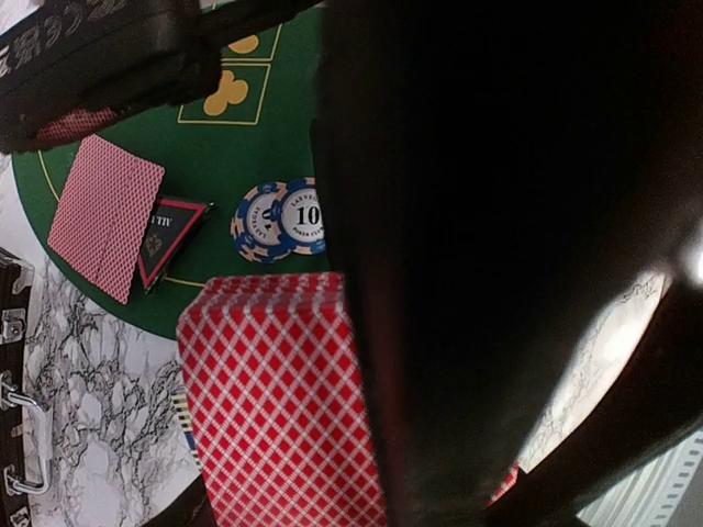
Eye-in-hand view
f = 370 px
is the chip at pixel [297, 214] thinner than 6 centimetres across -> yes
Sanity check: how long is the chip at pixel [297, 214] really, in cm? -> 3.8 centimetres
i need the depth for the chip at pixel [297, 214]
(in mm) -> 187 millimetres
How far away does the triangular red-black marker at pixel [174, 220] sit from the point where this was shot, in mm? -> 194 millimetres
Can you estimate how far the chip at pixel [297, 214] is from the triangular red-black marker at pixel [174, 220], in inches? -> 3.0 inches
